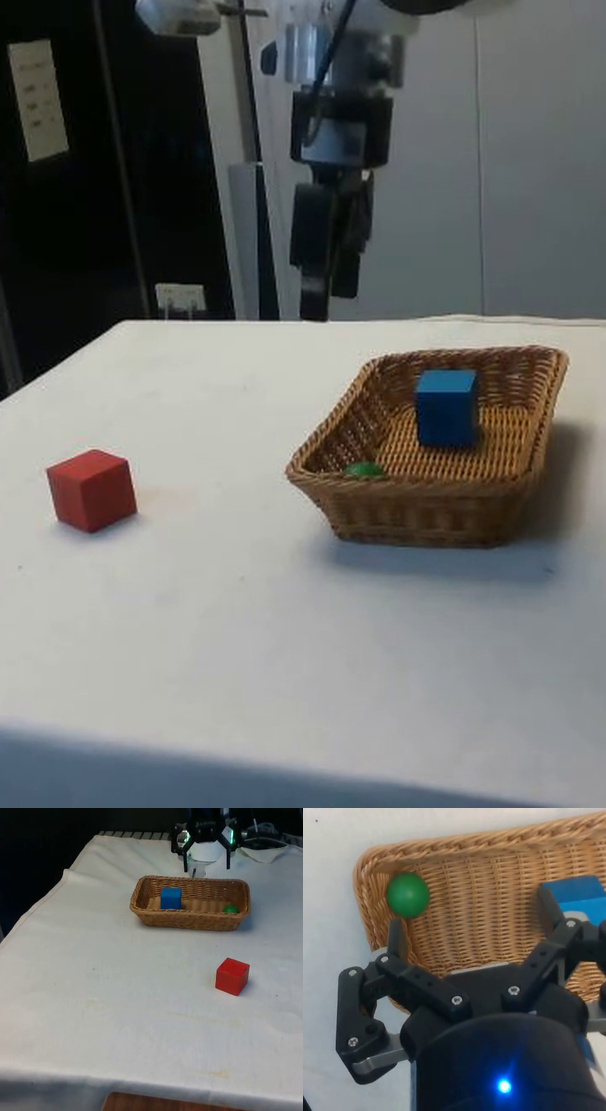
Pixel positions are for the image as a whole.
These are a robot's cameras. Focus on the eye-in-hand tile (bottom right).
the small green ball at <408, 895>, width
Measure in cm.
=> 4.4
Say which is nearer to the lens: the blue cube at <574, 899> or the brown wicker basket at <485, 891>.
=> blue cube
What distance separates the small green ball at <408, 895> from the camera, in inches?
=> 14.8
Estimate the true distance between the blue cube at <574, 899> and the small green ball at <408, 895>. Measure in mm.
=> 153
